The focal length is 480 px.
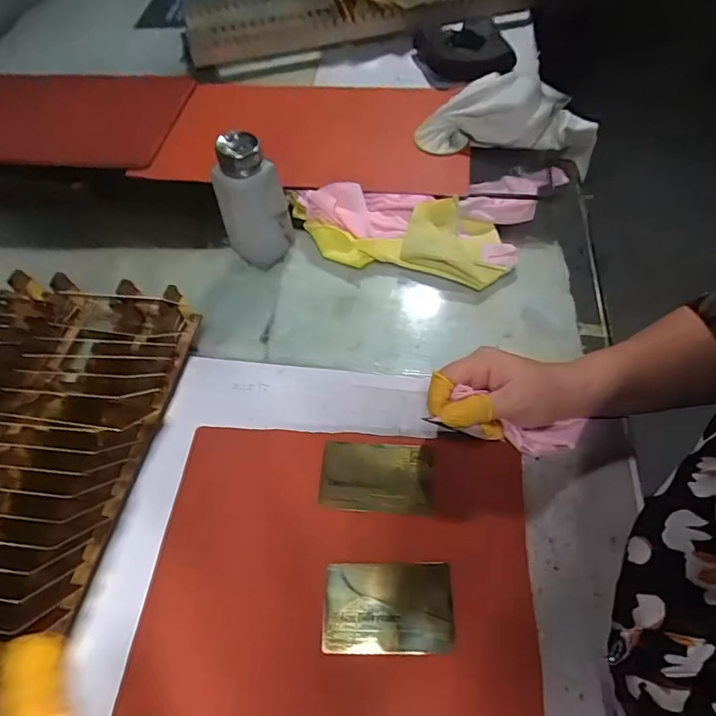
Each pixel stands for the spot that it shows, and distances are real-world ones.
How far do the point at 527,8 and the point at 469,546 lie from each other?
75.2cm

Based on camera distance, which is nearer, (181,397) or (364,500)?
(364,500)

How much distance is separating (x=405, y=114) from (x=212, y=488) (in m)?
0.562

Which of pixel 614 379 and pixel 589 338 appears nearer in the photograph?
pixel 614 379

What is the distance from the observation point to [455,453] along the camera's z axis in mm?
374

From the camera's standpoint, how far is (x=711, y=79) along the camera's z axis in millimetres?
1175

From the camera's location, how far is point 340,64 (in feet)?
2.253

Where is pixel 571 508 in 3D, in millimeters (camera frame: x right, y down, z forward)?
(158, 111, 352)

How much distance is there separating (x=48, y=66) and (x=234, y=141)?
108.1cm

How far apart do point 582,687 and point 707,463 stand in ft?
0.548

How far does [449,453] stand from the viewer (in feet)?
1.227

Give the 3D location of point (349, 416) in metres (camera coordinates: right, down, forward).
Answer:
(-0.007, 0.050, 0.406)

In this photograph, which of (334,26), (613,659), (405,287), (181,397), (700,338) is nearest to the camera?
(613,659)

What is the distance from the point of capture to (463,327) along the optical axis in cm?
45.8

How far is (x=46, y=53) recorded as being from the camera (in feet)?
3.666

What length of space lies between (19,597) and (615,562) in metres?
0.413

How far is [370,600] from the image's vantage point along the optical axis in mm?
318

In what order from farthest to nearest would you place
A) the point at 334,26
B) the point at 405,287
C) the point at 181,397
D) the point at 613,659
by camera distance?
the point at 334,26 → the point at 405,287 → the point at 181,397 → the point at 613,659

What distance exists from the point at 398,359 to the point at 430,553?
6.89 inches

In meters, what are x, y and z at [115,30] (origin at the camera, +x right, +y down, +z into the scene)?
(-0.571, -0.770, 1.119)

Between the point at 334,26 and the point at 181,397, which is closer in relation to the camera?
the point at 181,397

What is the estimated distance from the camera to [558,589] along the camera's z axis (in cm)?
32.5

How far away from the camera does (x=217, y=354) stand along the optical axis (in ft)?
1.483
